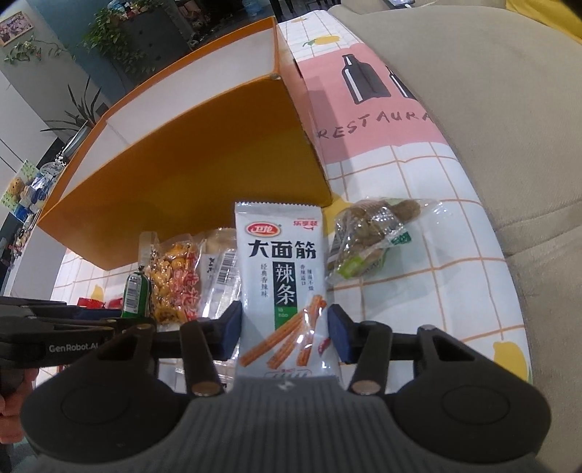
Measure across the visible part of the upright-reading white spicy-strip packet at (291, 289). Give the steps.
Actual span ≈ 4.5 cm
Endpoints: (242, 290), (325, 289)
Span in pixels = √((325 - 242)² + (290 - 289)²) = 83 px
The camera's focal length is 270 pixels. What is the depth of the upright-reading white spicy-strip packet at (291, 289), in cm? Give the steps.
Depth = focal length × actual span / span in pixels = 270 × 4.5 / 83 = 14.6 cm
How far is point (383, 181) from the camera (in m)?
0.20
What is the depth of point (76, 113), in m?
1.47
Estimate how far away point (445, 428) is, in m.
0.04
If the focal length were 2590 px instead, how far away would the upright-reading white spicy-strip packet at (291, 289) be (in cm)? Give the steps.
Depth = focal length × actual span / span in pixels = 2590 × 4.5 / 83 = 140.4 cm
